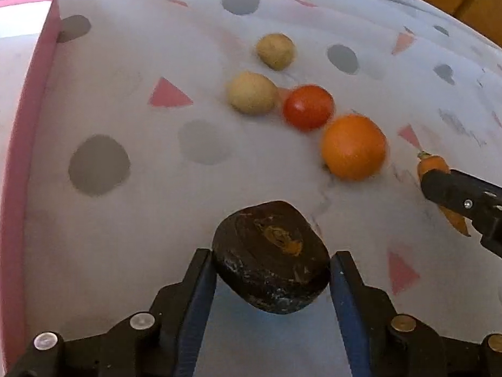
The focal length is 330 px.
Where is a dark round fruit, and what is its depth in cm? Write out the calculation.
Location: (271, 257)
Opposite edges: (233, 212), (308, 304)
Size in pixels = sqrt((308 - 233)^2 + (304 - 212)^2) = 119 px
Actual size: about 4.3 cm
Depth = focal length * actual size / size in pixels = 330 * 4.3 / 119 = 11.9 cm
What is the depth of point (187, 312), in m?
0.082
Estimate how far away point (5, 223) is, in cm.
8.7
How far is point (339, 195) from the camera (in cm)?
18.5
